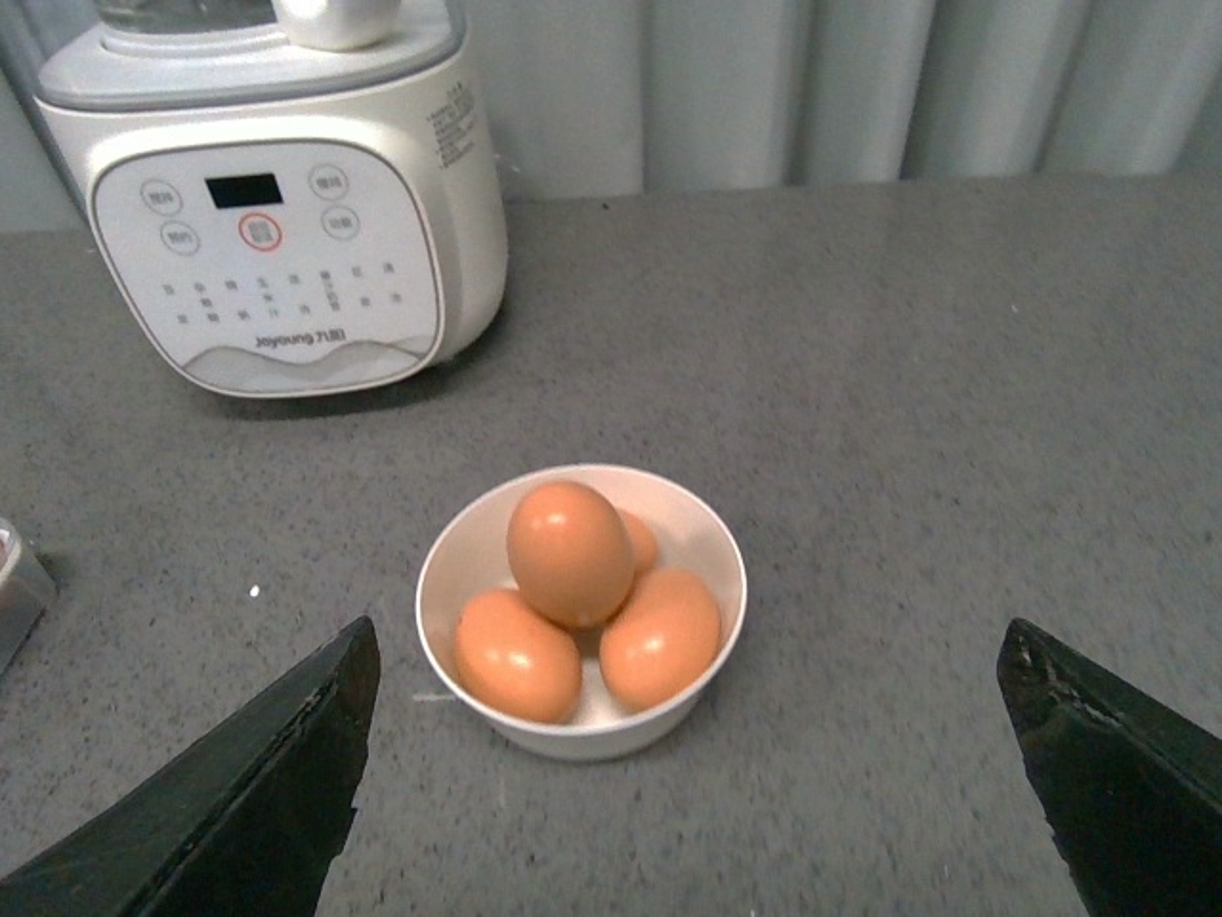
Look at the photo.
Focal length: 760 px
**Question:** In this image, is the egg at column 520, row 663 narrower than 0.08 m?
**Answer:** yes

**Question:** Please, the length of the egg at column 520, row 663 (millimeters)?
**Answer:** Probably 51 mm.

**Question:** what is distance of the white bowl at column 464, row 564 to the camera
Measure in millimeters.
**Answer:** The camera is 297 mm from the white bowl at column 464, row 564.

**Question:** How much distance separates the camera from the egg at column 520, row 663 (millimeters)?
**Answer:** 258 mm, roughly.

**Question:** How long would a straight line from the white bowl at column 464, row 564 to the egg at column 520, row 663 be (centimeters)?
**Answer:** Looks like 5.5 cm.

